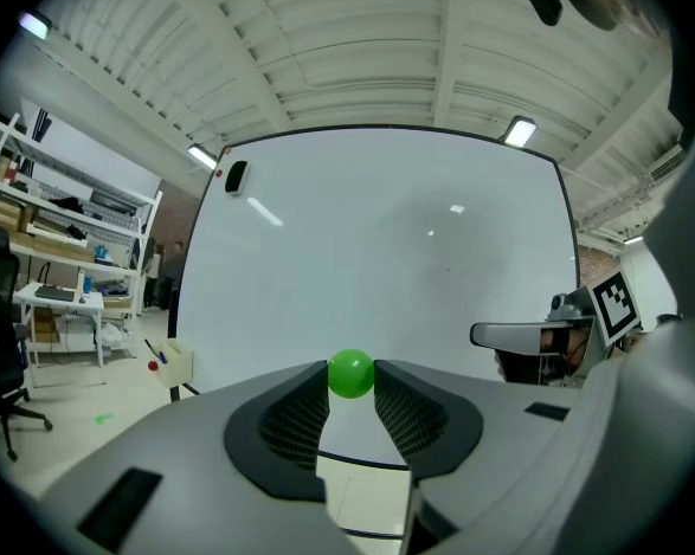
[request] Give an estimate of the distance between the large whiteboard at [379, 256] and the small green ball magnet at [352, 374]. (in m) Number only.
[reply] 0.30
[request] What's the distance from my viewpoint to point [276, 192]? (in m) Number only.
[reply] 0.45
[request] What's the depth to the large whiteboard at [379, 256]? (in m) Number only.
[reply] 0.38
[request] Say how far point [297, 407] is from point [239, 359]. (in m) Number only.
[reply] 0.46
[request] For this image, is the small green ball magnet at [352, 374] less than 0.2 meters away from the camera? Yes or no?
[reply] Yes.
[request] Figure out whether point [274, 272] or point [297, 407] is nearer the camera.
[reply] point [297, 407]
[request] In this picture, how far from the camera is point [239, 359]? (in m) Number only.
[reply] 0.41
